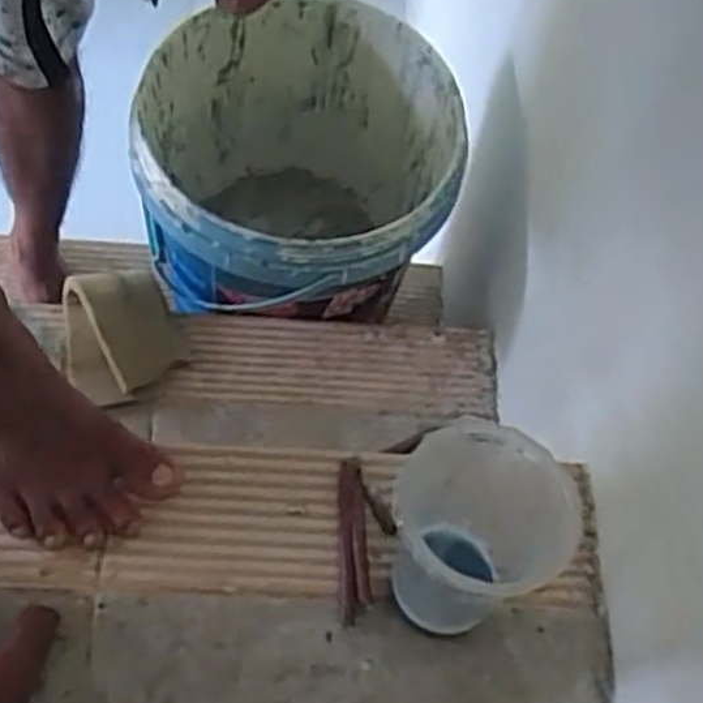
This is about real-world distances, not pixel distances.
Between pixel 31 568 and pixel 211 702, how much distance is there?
0.464ft

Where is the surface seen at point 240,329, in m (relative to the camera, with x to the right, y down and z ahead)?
(-0.110, -0.022, 0.931)

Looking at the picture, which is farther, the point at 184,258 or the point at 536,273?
the point at 184,258

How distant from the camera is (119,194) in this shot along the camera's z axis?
3.487 ft

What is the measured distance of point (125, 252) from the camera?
1309 millimetres

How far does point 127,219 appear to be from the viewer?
1.118 metres

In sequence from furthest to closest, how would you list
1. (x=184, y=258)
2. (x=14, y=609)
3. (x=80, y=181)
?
(x=80, y=181)
(x=184, y=258)
(x=14, y=609)

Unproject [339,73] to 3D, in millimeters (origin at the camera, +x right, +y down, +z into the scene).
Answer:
(-13, -302, 1025)

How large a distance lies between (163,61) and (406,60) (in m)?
0.244

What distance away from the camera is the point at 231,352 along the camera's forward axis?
91.5 centimetres

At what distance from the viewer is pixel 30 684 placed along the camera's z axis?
537 millimetres

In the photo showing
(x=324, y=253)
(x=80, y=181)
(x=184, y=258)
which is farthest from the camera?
(x=80, y=181)

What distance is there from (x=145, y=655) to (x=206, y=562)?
2.63 inches

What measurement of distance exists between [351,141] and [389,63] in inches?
5.15

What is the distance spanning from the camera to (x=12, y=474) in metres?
0.582

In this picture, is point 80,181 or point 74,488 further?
point 80,181

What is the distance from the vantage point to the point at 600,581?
62.6 cm

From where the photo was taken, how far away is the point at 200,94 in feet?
3.283

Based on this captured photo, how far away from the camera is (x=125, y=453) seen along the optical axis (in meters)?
0.599

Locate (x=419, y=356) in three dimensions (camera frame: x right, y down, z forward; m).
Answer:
(0.067, 0.005, 0.947)

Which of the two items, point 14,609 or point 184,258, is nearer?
point 14,609

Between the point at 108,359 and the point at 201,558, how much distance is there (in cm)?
32.4

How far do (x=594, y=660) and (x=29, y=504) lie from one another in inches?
14.43
